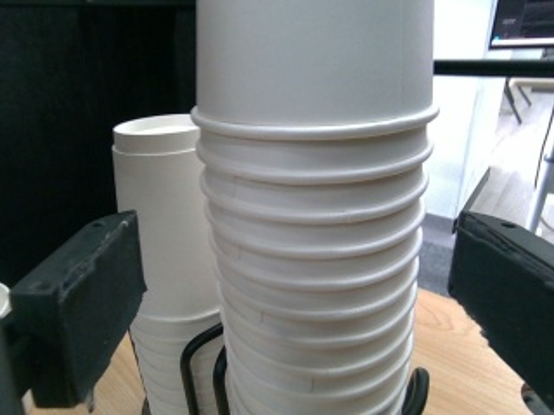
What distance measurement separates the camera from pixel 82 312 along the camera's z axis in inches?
2.59

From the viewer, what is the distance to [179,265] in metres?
0.211

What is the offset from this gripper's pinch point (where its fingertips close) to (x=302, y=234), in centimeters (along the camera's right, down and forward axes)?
(0.3, 0.2, 0.3)

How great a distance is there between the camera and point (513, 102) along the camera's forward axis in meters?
3.270

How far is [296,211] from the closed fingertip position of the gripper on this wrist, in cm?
0.5

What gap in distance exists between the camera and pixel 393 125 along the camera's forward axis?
0.353 feet

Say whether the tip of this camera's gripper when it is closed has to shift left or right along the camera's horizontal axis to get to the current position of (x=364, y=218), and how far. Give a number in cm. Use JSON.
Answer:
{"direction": "right", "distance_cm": 2.2}

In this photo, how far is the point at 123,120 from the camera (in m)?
1.266

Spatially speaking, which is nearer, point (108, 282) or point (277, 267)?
point (108, 282)

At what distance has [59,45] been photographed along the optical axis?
1.064m

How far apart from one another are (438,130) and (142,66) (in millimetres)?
1207

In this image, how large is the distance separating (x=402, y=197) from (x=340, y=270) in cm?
3.0

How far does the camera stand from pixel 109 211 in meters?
1.320

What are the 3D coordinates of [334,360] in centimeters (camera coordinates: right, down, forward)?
(2.0, 5.4, 13.4)

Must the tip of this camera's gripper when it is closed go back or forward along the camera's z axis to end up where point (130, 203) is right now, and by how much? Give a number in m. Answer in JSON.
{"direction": "forward", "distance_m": 0.091}

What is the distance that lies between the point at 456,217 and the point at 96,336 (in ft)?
6.072

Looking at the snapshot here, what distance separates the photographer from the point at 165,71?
1.337 m

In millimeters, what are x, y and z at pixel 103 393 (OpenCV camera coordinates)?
(-155, 166, 328)

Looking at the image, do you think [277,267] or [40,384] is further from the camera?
[277,267]

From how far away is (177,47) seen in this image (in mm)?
1349

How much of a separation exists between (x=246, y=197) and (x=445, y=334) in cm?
34.2

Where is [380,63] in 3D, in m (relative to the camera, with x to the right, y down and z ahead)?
(0.028, -0.039, 0.104)

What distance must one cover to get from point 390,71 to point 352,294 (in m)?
0.069

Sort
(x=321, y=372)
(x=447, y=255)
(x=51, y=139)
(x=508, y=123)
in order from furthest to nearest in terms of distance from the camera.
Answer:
(x=508, y=123) → (x=447, y=255) → (x=51, y=139) → (x=321, y=372)

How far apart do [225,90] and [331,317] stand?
0.079m

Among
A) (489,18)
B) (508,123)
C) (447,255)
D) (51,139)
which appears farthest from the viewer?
(508,123)

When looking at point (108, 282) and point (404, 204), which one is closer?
point (108, 282)
